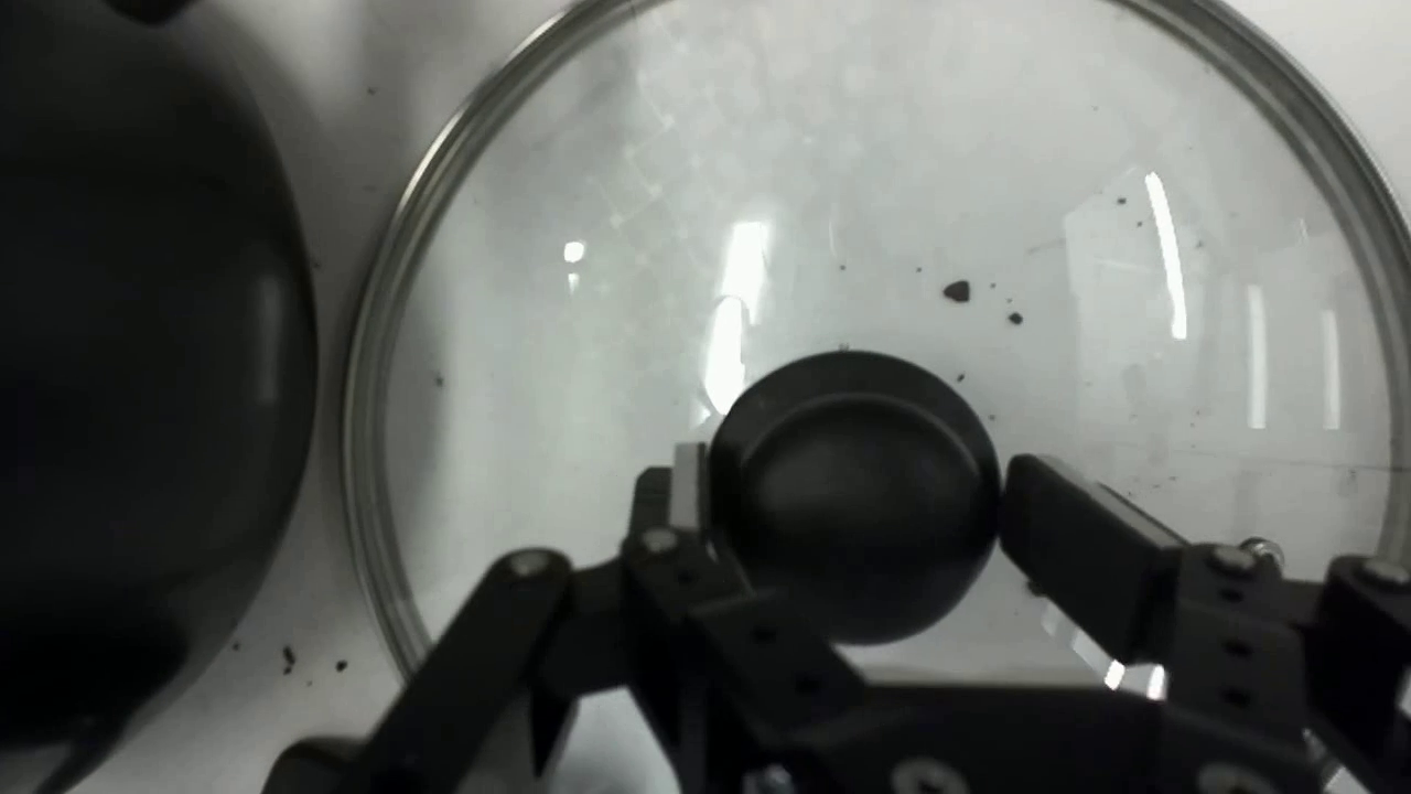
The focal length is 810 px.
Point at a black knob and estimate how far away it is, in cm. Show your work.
Position in the image: (859, 508)
Edge pixels: (739, 399), (976, 577)
Apparent size = √((976 - 739)² + (577 - 399)²) = 296 px
Real size ≈ 5.7 cm
Distance from the camera = focal length · real size / apparent size = 810 · 5.7 / 296 = 15.6 cm
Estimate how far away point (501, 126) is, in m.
0.199
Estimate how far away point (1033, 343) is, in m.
0.189
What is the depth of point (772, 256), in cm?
19.5
